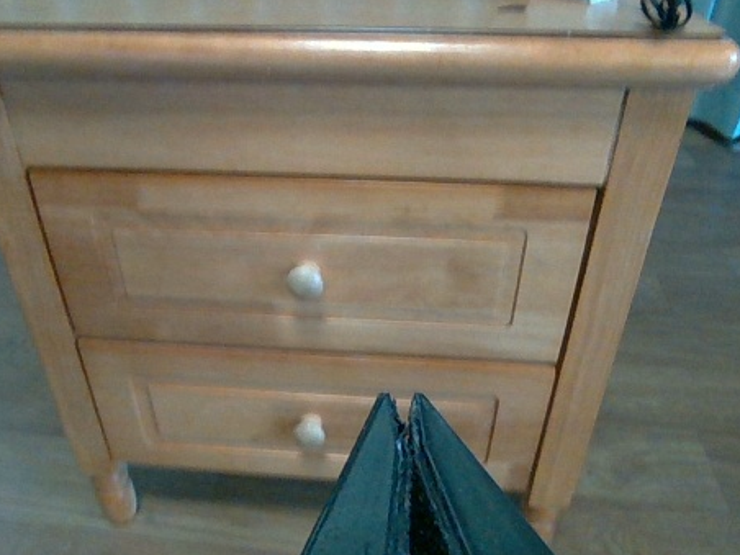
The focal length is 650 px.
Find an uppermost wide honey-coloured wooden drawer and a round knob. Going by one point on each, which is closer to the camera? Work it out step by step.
Uppermost wide honey-coloured wooden drawer: at (500, 133), depth ≈ 37.9 cm
Round knob: at (303, 279), depth ≈ 44.2 cm
Compare the depths: 37.9 < 44.2
Closer: uppermost wide honey-coloured wooden drawer
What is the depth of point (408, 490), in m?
0.080
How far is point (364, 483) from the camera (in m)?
0.078
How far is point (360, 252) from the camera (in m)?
0.438
